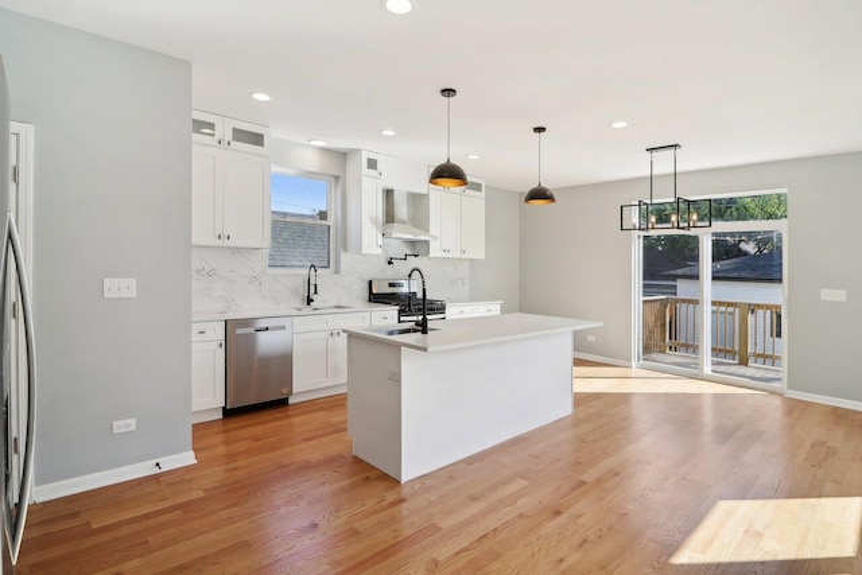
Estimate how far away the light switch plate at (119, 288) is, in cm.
285.9
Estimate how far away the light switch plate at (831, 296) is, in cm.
484.8
